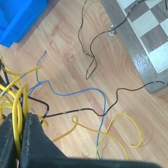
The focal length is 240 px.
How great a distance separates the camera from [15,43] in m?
0.612

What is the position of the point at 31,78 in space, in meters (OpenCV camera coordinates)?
(-0.119, -0.012, 0.534)

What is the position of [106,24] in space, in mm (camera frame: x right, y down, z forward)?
(38, -107, 450)

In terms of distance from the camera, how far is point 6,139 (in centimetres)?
9.3

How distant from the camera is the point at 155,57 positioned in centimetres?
35.2

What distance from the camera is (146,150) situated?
0.350 meters

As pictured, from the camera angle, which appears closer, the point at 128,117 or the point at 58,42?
the point at 128,117

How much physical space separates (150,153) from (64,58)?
0.240m

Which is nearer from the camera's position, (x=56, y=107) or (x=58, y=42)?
(x=56, y=107)

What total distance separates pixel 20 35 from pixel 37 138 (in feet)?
1.728

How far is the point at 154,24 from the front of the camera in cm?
36.6

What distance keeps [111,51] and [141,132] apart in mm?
144

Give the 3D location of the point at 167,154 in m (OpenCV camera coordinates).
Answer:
(0.104, 0.090, 0.334)

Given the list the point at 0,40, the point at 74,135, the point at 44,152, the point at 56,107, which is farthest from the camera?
the point at 0,40

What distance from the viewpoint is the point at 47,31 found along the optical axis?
545 mm

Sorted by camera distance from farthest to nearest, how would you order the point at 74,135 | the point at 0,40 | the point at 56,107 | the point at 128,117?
the point at 0,40 → the point at 56,107 → the point at 74,135 → the point at 128,117

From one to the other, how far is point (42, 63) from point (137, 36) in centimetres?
22.8

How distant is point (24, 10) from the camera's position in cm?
53.0

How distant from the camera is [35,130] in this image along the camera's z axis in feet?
0.349

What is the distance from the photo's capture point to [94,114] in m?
0.413

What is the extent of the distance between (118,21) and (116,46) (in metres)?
0.043

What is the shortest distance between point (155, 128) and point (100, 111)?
0.092 meters

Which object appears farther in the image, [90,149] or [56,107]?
[56,107]
